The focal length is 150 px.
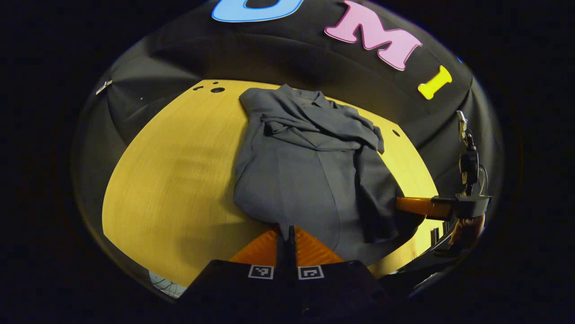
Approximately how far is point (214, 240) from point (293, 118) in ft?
0.936

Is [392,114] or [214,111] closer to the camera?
[214,111]

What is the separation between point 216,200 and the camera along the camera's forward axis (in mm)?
177

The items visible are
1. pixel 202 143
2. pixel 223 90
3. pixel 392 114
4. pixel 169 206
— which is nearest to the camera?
pixel 169 206

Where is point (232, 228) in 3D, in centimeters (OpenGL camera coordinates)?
(-7.0, -9.2, -15.9)

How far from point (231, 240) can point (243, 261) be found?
0.088 meters

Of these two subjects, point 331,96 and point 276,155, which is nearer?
point 276,155

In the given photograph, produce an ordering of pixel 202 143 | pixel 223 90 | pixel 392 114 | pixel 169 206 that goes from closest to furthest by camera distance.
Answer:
pixel 169 206 → pixel 202 143 → pixel 223 90 → pixel 392 114

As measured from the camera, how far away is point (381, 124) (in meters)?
0.517

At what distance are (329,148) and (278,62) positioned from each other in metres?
0.416

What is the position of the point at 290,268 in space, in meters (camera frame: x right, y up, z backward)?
(0.002, -0.077, -0.072)

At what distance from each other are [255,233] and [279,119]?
23.7 cm

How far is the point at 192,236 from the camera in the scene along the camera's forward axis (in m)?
0.135

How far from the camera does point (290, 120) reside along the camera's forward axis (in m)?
0.286

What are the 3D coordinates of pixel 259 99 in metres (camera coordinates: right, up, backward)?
(-0.064, 0.174, -0.298)

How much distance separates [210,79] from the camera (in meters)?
0.433

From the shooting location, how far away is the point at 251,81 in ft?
1.553

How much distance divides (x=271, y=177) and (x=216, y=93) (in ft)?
1.249

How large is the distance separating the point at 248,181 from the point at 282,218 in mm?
76

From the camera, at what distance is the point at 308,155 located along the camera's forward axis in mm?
264

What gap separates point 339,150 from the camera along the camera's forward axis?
0.288 meters

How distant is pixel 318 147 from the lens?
0.272m
